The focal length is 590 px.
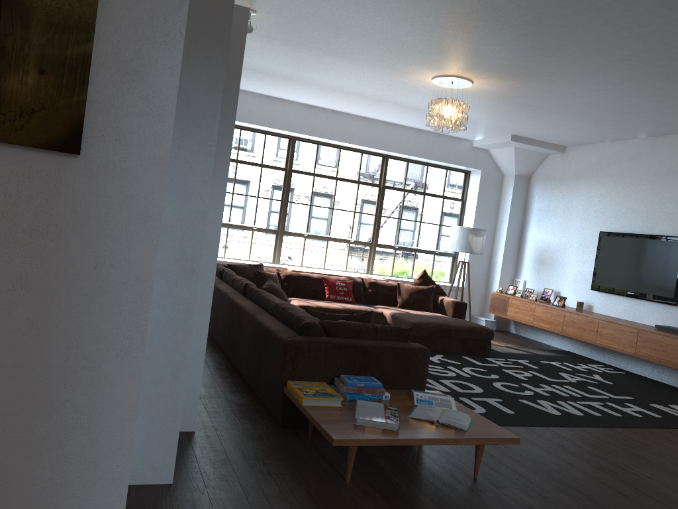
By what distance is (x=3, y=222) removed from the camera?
1.23m

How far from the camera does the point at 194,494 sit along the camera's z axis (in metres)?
2.63

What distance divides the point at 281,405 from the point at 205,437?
0.51 metres

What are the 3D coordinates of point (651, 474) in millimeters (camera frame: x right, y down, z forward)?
(1982, 1390, 3720)

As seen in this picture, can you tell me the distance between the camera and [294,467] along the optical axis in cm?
306

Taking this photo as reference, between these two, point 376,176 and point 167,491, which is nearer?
point 167,491

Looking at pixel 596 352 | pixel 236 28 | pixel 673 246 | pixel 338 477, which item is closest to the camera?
pixel 338 477

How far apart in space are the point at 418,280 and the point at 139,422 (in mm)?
5925

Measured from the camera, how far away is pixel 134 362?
4.45ft

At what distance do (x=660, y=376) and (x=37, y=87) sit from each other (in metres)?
7.53

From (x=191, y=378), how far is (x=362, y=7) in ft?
10.0

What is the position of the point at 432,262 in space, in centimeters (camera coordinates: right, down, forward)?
(156, 14, 986)

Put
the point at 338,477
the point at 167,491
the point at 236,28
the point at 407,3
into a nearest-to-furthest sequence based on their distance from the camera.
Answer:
the point at 167,491 < the point at 338,477 < the point at 236,28 < the point at 407,3

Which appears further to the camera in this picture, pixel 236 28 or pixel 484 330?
pixel 484 330

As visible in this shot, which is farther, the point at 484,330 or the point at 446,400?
the point at 484,330

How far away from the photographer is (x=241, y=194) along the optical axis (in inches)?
337

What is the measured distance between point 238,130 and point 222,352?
13.6ft

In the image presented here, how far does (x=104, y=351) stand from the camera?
1.33 meters

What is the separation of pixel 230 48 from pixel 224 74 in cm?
72

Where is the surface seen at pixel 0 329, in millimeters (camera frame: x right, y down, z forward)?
(-721, 158, 1249)

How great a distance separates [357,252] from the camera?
9.35 metres

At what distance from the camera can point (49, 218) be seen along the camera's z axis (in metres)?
1.27

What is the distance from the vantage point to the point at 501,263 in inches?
377
